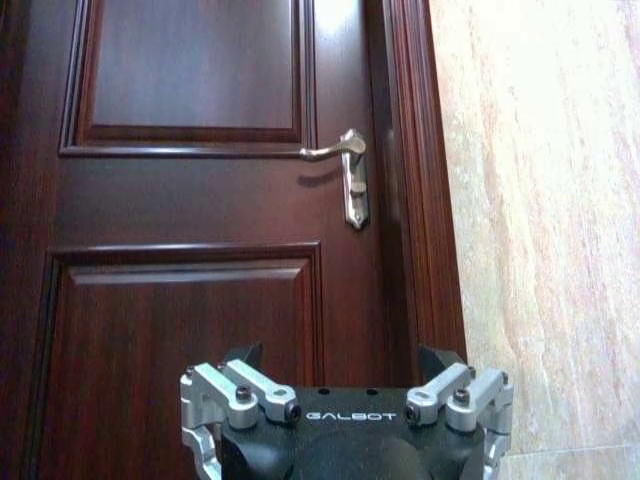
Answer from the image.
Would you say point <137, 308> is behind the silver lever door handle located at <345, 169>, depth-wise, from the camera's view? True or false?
false
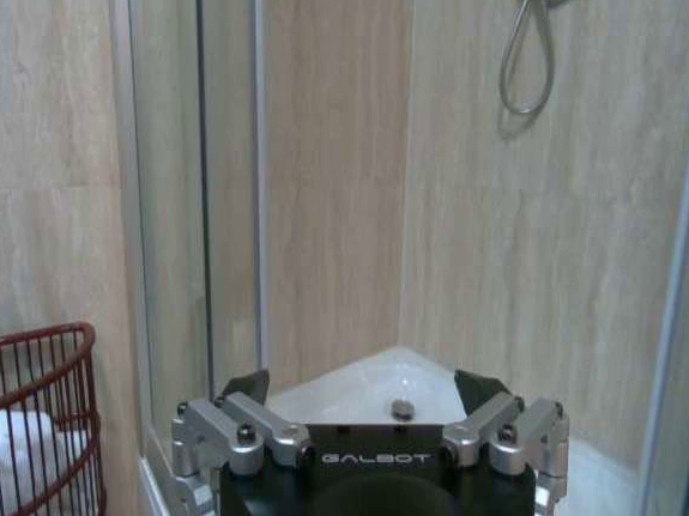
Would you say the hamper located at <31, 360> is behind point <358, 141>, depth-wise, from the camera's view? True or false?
false
